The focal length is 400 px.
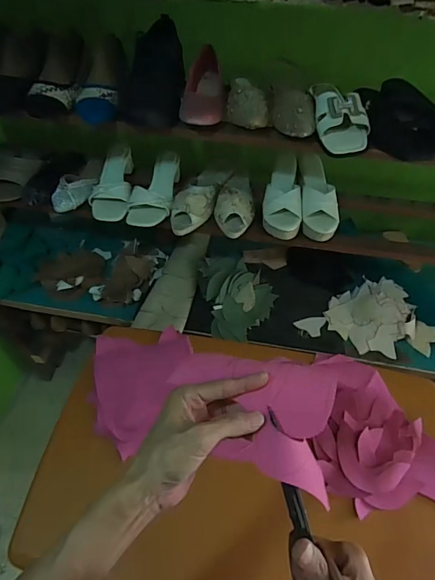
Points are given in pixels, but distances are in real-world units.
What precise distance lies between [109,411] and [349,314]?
24.47 inches

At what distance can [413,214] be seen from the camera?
3.072ft

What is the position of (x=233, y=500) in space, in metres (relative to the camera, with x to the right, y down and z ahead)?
(0.027, 0.347, 0.658)

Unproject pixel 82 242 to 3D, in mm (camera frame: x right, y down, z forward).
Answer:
(-389, -136, 1152)

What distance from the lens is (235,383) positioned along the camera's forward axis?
1.274 ft

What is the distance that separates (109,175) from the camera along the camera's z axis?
93.1 centimetres

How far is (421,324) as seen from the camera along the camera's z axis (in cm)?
99.3

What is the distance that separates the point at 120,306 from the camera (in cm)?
104.9

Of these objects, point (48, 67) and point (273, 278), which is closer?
point (48, 67)

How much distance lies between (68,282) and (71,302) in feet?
0.176

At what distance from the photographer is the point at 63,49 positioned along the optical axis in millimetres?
798

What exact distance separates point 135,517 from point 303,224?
2.198 feet

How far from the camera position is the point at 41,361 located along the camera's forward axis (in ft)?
4.623

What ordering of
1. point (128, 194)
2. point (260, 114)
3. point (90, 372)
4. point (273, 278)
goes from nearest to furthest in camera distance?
point (260, 114) → point (90, 372) → point (128, 194) → point (273, 278)

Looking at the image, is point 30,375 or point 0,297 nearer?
point 0,297

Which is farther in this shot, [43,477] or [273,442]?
[43,477]

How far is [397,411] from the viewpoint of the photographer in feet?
2.536

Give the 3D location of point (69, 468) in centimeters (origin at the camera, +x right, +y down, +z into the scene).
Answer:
(-26.0, 31.4, 70.1)

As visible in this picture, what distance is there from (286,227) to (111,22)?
1.776 feet

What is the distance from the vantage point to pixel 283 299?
3.786 ft

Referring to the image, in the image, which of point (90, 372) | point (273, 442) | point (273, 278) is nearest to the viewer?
point (273, 442)

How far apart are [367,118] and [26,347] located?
123.8 cm

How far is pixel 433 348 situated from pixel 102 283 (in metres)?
0.862
